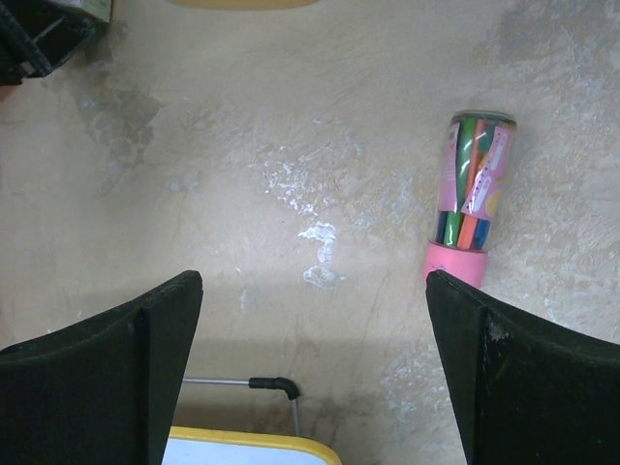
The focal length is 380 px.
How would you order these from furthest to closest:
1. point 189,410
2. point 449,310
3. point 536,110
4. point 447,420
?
point 189,410, point 447,420, point 536,110, point 449,310

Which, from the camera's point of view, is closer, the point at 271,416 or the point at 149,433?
the point at 149,433

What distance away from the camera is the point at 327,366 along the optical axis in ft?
1.12

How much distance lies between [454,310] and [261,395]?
0.962ft

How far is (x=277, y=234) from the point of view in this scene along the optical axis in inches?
13.54

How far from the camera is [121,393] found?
0.09 m

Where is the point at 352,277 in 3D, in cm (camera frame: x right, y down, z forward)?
(3.1, 3.4, 32.8)

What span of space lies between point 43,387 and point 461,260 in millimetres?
247

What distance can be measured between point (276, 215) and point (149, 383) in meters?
0.25

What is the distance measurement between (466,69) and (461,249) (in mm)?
139

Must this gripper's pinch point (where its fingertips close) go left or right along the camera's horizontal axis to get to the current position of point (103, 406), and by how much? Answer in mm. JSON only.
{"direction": "left", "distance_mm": 45}

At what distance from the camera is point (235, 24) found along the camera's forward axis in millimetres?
337

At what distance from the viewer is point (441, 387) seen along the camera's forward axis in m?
0.32

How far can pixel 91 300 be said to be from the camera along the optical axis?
415 mm

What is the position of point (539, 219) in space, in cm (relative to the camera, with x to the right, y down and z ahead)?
(16.6, -1.4, 28.2)

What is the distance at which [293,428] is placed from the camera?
35.8cm

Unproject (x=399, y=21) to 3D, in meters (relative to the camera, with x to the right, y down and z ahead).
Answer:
(0.065, -0.170, 0.297)

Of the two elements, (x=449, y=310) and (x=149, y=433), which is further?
(x=449, y=310)

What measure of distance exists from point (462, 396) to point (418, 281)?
0.20 metres

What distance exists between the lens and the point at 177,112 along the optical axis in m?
0.36

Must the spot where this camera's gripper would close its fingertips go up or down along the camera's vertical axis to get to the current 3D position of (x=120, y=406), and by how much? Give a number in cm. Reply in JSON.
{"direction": "down", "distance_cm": 2.4}

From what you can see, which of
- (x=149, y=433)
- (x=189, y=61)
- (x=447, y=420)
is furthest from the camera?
(x=189, y=61)

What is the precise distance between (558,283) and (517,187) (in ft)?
0.26

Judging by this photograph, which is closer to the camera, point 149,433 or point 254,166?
point 149,433

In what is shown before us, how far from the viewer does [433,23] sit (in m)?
0.29

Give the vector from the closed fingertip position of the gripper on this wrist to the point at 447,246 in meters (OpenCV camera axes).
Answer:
(0.093, -0.010, 0.117)

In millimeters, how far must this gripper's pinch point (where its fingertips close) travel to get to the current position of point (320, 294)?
191
